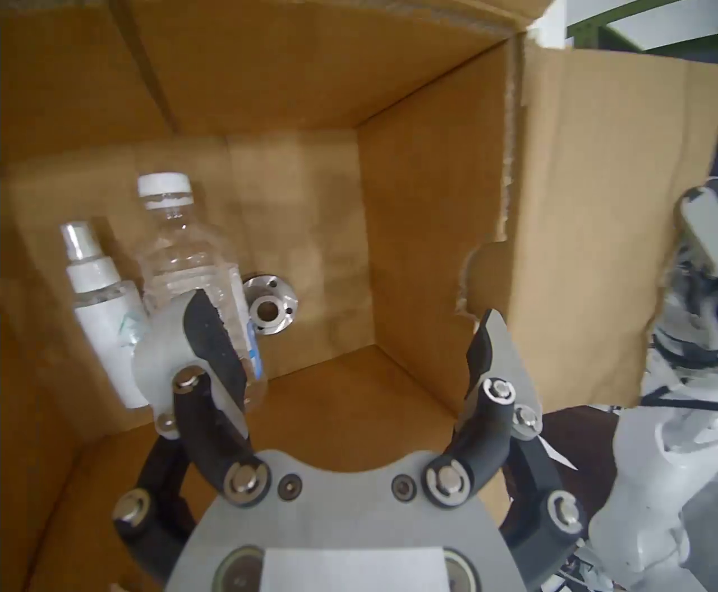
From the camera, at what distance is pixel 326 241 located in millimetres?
261

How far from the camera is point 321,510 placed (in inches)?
2.35

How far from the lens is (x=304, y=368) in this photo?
28.6 cm

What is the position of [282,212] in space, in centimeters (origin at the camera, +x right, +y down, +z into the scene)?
(-6.0, -7.7, 23.7)

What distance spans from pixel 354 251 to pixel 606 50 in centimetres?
90.8

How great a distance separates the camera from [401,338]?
26.4cm

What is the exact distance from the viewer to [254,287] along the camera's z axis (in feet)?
0.78

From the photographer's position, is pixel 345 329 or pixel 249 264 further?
pixel 345 329

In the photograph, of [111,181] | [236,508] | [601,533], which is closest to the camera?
[236,508]

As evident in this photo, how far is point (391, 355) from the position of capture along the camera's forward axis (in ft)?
0.95

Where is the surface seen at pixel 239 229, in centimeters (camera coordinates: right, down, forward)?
(-9.3, -5.9, 22.6)

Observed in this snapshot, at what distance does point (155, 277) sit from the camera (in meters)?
0.19

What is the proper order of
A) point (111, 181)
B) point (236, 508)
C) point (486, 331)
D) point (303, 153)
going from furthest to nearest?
point (303, 153)
point (111, 181)
point (486, 331)
point (236, 508)

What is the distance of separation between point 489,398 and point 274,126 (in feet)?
0.77

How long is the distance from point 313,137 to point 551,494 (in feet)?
0.88

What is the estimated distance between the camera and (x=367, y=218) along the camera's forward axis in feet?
0.87

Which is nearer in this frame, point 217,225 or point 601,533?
point 217,225

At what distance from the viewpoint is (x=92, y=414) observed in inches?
8.34

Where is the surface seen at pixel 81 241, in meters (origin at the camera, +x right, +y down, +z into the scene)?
(-0.181, -0.039, 0.169)

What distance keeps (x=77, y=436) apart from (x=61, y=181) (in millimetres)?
202

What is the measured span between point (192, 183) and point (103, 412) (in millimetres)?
206

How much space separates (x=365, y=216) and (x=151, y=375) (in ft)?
0.76

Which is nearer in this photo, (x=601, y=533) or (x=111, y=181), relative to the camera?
(x=111, y=181)
